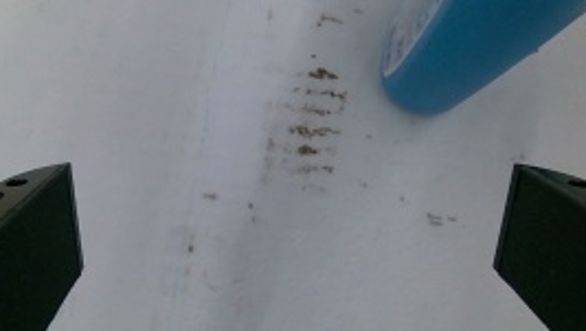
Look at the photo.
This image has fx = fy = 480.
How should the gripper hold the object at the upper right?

Gently, around its sides

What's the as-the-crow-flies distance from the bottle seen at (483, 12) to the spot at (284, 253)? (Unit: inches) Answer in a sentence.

The actual distance between the bottle seen at (483, 12) and the spot at (284, 253) is close to 6.3 inches.

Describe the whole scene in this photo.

A pale, whitish surface is marked with brown scuffs, including a row of short streaks near the upper middle. A smooth blue rounded object, possibly a bottle or cup, is partly in view at the upper right. Two dark gripper jaws reach in from the left and right edges.

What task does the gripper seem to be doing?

Possibly approaching an object to grasp it

